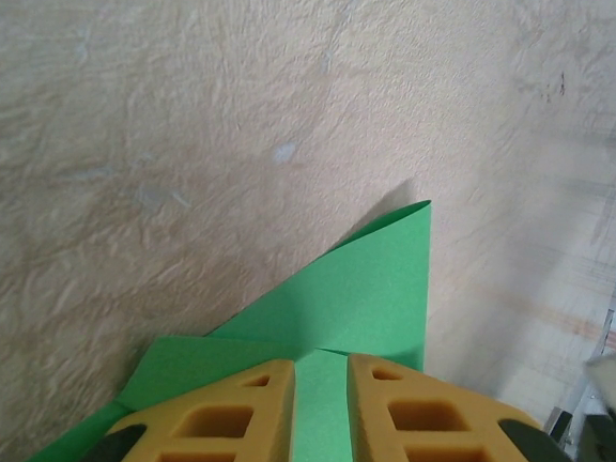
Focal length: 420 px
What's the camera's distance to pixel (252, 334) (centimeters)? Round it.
8 centimeters

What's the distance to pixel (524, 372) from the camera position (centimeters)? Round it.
28 centimeters

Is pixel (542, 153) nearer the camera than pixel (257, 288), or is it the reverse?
pixel (257, 288)

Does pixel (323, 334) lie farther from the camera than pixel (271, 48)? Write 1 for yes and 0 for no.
1

